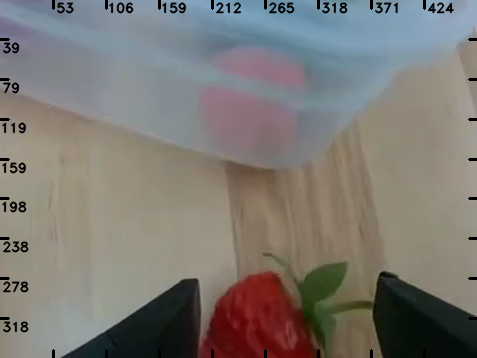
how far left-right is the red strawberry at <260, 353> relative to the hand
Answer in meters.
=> Left: 0.006 meters.
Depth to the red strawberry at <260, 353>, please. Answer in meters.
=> Approximately 0.109 meters.
